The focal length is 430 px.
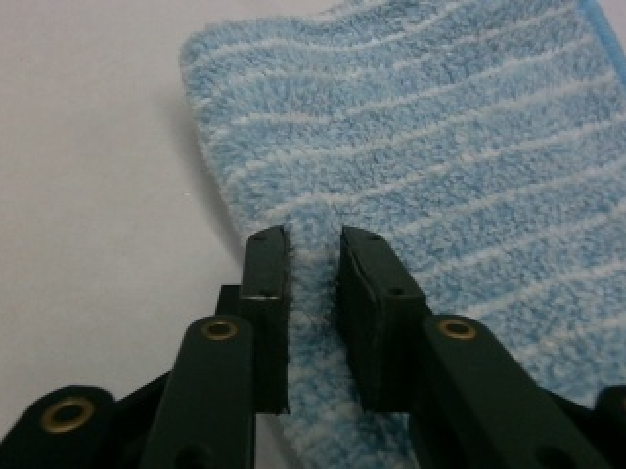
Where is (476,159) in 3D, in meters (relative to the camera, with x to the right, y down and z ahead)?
(0.040, -0.019, 0.109)

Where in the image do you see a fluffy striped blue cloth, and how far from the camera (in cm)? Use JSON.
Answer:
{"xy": [472, 176], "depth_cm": 10.6}

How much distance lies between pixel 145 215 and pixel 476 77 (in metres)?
0.113

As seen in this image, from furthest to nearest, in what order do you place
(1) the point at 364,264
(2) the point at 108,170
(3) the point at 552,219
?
(2) the point at 108,170 → (3) the point at 552,219 → (1) the point at 364,264

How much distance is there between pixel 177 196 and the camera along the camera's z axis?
13.0 cm

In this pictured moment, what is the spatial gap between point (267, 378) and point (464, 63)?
0.392ft

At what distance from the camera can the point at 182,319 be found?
112 mm

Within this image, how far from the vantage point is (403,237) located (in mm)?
97

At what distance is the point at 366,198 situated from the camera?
10.0 centimetres

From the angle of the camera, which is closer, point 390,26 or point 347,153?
point 347,153

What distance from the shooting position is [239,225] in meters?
0.096

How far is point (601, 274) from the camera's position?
96mm

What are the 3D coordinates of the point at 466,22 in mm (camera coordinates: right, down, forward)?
(50, -69, 142)

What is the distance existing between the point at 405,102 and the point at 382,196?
34mm

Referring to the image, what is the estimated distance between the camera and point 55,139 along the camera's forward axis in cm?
13.3

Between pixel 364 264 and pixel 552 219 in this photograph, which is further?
pixel 552 219

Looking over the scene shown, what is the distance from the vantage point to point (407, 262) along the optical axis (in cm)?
9.5

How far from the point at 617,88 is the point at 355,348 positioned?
0.126 meters
